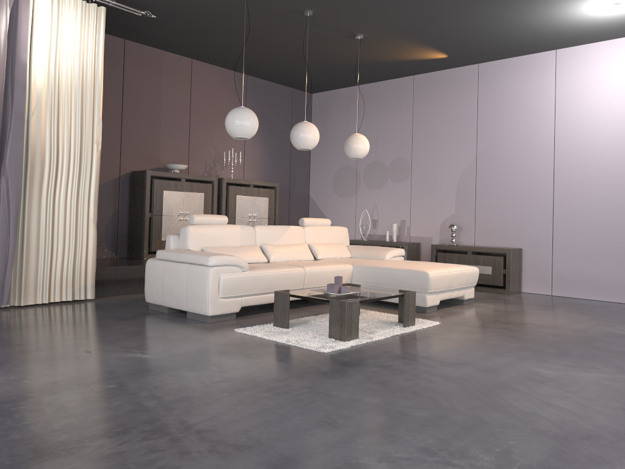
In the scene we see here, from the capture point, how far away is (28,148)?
15.6 ft

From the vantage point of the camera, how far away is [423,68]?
7557 millimetres

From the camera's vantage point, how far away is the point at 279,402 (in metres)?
2.45

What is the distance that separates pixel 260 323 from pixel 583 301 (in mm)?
3884

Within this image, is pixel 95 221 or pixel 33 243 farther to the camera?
pixel 95 221

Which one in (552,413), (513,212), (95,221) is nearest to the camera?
(552,413)

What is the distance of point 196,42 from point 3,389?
511 centimetres

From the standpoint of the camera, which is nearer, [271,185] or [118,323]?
[118,323]

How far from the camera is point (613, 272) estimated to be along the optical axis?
611cm

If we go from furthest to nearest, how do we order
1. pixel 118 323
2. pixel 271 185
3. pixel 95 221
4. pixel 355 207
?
1. pixel 355 207
2. pixel 271 185
3. pixel 95 221
4. pixel 118 323

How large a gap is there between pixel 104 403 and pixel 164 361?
717mm

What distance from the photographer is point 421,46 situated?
665 centimetres

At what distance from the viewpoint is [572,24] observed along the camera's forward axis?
19.0 ft

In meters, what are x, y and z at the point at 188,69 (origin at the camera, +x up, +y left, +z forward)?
(1.89, 1.69, 7.39)

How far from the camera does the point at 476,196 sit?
7233 mm

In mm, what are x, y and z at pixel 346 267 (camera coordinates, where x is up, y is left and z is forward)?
(-599, -348, 5456)

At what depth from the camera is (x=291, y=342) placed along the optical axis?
11.9 feet

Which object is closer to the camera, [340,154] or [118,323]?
[118,323]

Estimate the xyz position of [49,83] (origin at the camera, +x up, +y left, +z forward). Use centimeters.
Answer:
(112, 238, 488)

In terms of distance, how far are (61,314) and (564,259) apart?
5.47m

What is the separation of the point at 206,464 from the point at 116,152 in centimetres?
543

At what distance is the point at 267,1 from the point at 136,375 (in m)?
3.95

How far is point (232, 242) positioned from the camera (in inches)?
205
